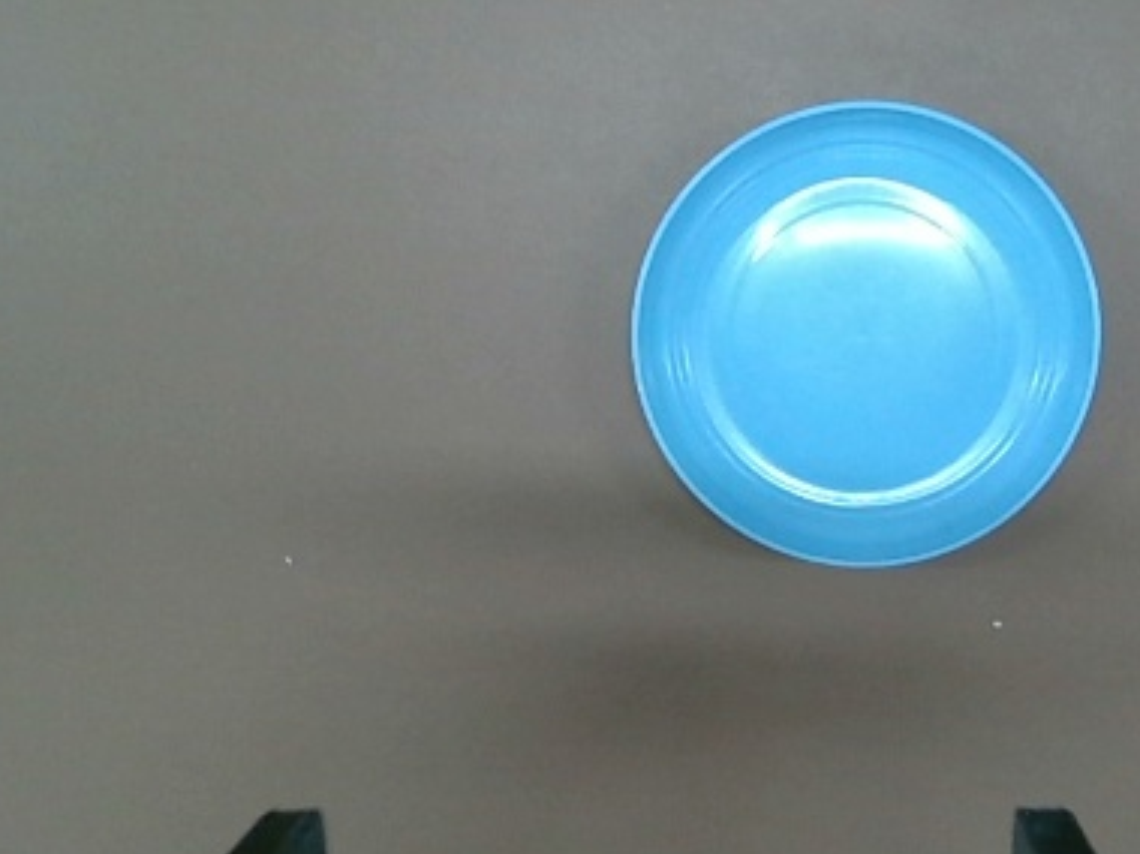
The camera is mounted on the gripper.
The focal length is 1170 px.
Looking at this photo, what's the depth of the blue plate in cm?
51.2
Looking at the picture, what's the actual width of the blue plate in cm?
20.0
